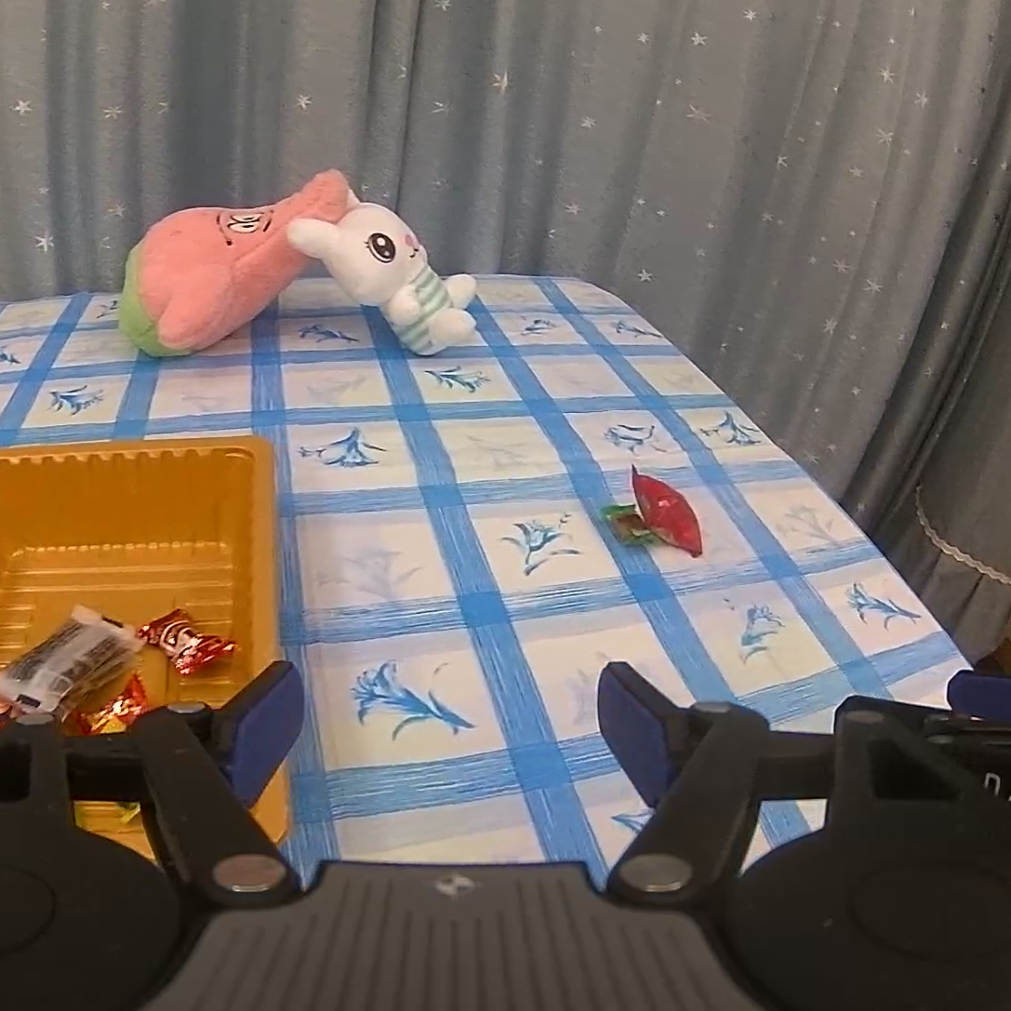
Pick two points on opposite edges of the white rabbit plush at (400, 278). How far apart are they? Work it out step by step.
Real size ≈ 16.6 cm
Endpoints: (335, 219), (470, 341)
Size in the image = sqrt((470 - 335)^2 + (341 - 219)^2) = 182 px
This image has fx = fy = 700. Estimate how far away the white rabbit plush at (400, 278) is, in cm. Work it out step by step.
Distance = focal length * real size / size in the image = 700 * 16.6 / 182 = 63.8 cm
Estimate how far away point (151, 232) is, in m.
0.572
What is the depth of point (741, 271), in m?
1.064
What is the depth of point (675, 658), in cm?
39.5
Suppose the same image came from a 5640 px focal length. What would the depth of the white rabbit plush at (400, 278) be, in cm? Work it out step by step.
Distance = focal length * real size / size in the image = 5640 * 16.6 / 182 = 514.4 cm
